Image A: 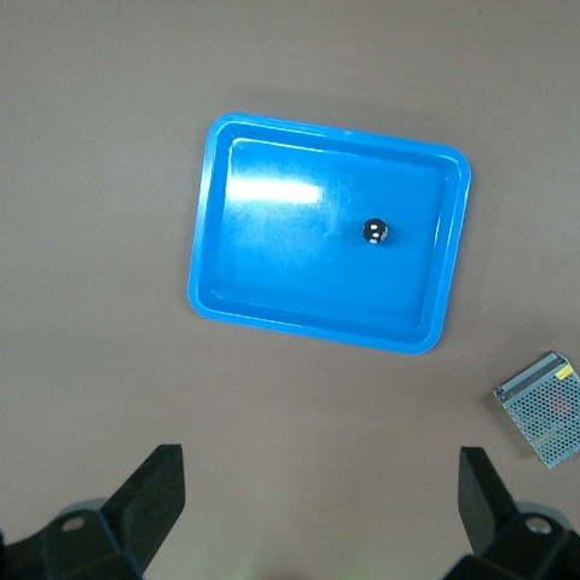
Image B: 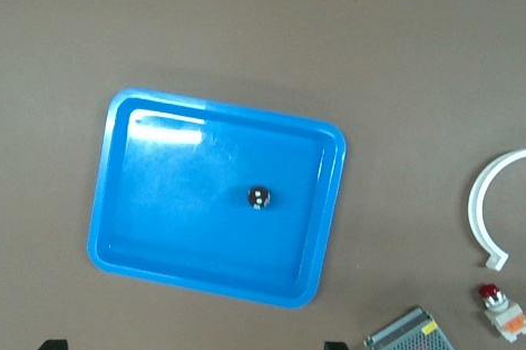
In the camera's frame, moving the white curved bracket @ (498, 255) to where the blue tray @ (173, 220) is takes 0.460 m left, 0.049 m up and 0.038 m forward.
